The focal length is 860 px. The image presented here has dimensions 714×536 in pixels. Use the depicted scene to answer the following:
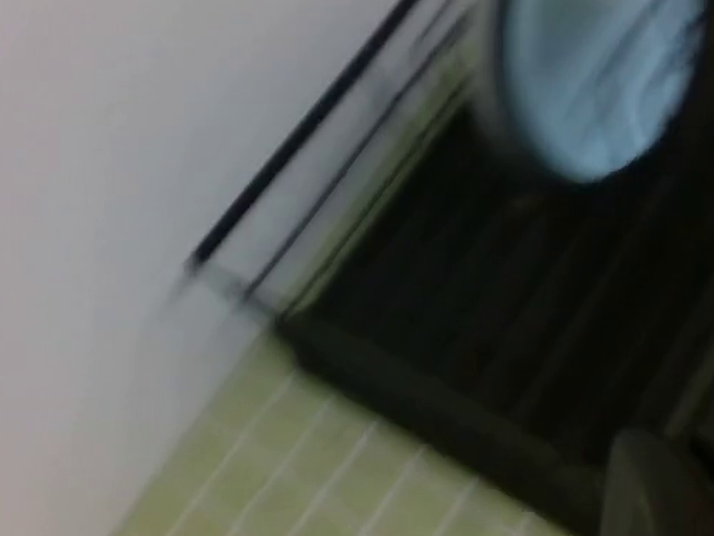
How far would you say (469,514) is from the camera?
0.537 meters

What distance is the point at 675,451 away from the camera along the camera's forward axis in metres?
0.102

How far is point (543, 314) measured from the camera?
1.978 ft

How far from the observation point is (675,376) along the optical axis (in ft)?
1.760

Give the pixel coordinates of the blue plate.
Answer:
(598,78)

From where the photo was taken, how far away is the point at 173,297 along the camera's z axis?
1.748 feet

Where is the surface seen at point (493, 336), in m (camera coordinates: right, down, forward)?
(0.096, 0.048, 0.606)

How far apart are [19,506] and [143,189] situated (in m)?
0.202

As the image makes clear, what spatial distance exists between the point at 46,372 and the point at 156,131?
149mm

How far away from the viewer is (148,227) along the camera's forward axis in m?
0.497

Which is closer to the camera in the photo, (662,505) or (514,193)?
(662,505)

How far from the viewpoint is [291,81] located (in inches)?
21.31

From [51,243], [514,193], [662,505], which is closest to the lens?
[662,505]

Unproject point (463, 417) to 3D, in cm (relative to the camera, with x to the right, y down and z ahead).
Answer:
(6.8, 9.5, 54.7)

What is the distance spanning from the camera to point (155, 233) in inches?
19.82

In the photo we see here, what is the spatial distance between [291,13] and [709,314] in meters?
0.324

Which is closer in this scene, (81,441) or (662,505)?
(662,505)
